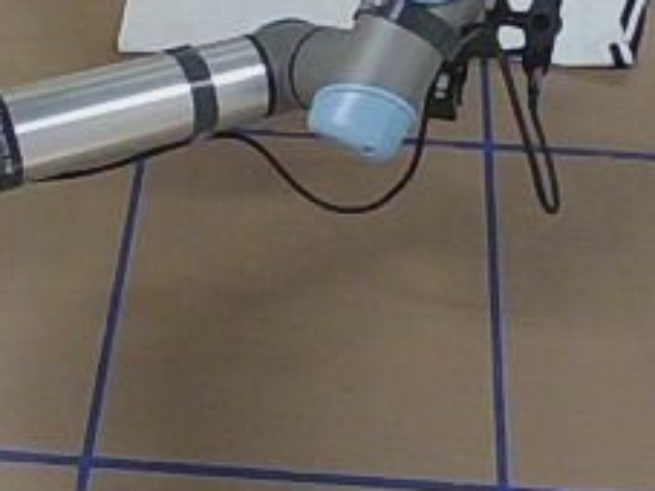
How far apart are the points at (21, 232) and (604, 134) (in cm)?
67.6
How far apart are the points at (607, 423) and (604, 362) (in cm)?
6.5
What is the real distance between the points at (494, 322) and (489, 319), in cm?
0.7
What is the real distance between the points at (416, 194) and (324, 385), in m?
0.25
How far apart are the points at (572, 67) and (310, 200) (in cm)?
38.0
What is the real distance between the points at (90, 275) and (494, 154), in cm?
47.8
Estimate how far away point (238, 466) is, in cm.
101.6
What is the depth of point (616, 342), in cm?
109.3
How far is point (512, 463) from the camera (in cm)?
102.1
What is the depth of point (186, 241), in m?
1.16
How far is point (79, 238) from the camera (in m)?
1.16
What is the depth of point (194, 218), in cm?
118.1
